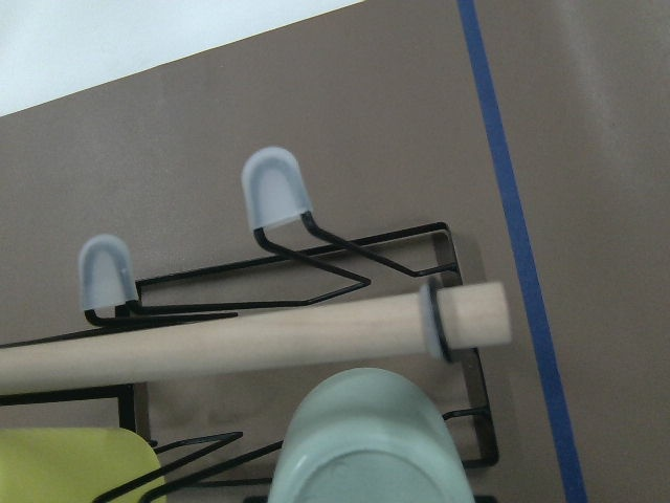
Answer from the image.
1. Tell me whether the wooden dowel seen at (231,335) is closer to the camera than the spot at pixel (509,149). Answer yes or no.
yes
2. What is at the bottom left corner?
It is a flat, yellow-green object with a rounded corner.
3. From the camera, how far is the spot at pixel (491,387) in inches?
10.7
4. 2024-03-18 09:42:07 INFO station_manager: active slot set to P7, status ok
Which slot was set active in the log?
The active slot was set to P7.
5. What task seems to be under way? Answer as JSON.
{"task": "handling a mug or cup at a wire rack"}
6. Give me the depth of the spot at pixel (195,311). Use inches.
13.2
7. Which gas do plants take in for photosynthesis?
Carbon dioxide
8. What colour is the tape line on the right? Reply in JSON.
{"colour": "blue"}
